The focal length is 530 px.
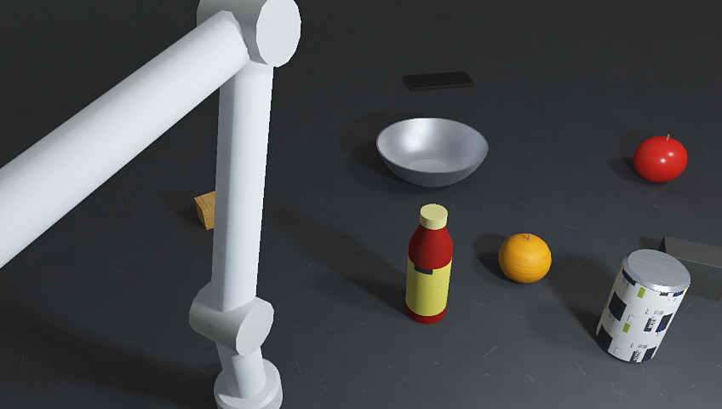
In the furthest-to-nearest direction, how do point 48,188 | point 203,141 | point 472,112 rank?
point 472,112, point 203,141, point 48,188

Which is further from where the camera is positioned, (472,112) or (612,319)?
(472,112)

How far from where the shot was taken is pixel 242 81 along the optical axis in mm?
397

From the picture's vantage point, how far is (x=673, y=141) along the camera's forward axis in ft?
2.875

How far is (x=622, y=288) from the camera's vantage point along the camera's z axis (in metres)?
0.573

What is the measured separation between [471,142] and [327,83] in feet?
1.482

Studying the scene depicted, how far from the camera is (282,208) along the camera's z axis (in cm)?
86.0

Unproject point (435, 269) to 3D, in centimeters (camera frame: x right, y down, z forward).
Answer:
(8.5, 7.5, 60.7)

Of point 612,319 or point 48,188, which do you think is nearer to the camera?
point 48,188

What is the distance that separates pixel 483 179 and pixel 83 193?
2.355 feet

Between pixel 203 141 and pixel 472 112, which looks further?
pixel 472 112

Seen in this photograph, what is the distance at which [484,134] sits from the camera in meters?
1.051

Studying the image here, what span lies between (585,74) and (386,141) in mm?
637

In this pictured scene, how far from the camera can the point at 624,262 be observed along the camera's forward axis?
1.882 ft

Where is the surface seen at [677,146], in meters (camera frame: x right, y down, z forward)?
(0.517, -0.094, 0.866)

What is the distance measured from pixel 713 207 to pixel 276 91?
88.8 centimetres

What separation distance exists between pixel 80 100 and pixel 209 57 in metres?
0.999

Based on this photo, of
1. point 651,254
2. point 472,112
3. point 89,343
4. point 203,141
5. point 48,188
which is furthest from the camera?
point 472,112

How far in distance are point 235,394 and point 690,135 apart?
97.5cm

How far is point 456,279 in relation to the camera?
0.725 meters

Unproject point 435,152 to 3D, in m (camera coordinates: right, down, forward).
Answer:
(0.137, -0.097, 0.977)

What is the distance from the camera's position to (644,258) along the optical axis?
1.886 ft

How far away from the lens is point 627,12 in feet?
5.505
